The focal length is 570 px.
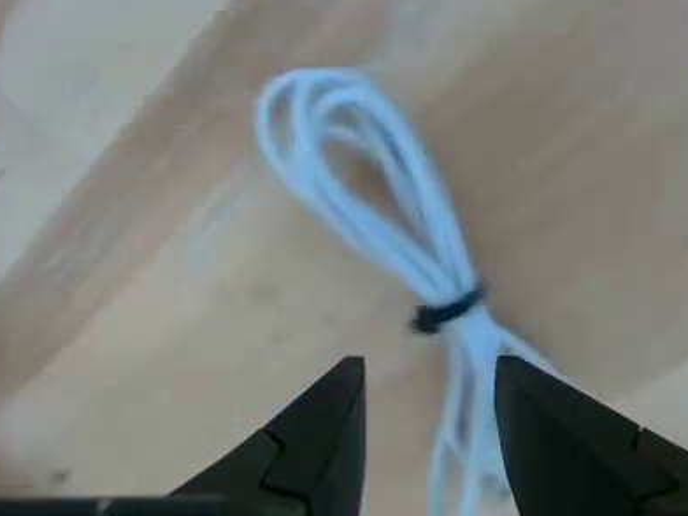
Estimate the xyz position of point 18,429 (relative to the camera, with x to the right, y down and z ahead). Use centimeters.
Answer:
(-10.9, 5.8, 19.4)

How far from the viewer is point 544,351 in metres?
0.15

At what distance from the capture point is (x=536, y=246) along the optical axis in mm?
140

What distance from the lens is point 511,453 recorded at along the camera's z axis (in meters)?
0.09

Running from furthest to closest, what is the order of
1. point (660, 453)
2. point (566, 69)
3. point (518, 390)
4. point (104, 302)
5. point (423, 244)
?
point (104, 302), point (423, 244), point (566, 69), point (518, 390), point (660, 453)

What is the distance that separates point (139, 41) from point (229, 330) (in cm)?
7.9

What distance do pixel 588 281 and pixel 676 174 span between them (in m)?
0.03

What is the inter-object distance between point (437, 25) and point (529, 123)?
3.1 centimetres

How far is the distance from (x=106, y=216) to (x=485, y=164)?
103mm

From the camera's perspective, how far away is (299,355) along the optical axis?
0.540 ft

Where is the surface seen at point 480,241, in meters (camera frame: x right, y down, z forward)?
(0.035, -0.004, 0.143)

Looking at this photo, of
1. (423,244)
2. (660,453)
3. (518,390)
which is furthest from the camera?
(423,244)

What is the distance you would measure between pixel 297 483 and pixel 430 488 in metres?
0.12

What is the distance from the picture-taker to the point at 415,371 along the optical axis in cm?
15.9

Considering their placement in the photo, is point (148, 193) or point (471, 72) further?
point (148, 193)

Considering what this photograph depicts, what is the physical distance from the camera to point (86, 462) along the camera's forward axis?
19.4 cm

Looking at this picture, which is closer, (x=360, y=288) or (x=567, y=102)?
(x=567, y=102)

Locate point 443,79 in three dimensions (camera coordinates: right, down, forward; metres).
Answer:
(0.023, -0.041, 0.131)

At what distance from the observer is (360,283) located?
0.15m

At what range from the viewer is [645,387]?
14.7 centimetres

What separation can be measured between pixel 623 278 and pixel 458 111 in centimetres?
5.9

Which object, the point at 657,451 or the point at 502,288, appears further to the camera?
the point at 502,288

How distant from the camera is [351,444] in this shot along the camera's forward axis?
3.27 inches
